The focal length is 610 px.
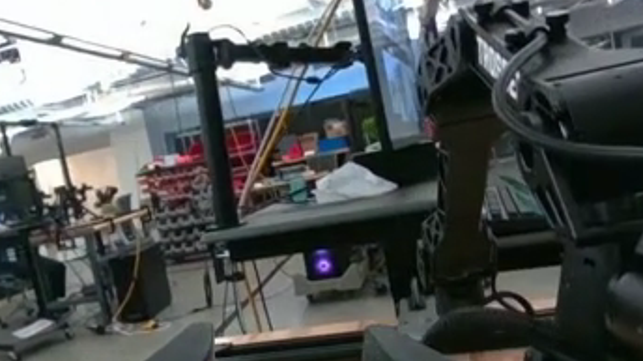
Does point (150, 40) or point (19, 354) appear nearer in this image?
point (19, 354)

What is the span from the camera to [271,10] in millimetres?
4602

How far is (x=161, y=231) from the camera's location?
161.35 inches

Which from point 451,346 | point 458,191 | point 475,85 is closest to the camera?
point 451,346

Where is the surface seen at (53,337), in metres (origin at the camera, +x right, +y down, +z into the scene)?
(-1.793, 1.044, 3.771)

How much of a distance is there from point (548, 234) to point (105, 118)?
4639 millimetres

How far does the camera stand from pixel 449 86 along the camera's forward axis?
0.54m

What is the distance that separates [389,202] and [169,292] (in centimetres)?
316.7

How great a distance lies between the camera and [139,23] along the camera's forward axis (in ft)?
15.56

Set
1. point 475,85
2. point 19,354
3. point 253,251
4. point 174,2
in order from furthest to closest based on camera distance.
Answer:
point 174,2
point 19,354
point 253,251
point 475,85

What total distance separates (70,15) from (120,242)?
72.11 inches

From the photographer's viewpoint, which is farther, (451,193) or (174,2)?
(174,2)

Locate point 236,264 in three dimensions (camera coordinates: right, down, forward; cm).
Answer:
(-16.7, 16.4, 116.3)

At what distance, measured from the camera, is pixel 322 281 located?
3359mm

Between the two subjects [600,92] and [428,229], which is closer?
[600,92]

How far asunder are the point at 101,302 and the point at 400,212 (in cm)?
322.8

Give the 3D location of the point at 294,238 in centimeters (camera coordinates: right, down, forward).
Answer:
(-5.1, 10.5, 108.8)

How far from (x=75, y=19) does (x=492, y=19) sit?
470.3 centimetres

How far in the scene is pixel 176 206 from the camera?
4123 millimetres

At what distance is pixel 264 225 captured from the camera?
43.84 inches

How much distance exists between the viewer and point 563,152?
0.27 m

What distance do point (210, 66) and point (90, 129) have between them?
4229 mm

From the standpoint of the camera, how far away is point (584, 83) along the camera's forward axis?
11.00 inches
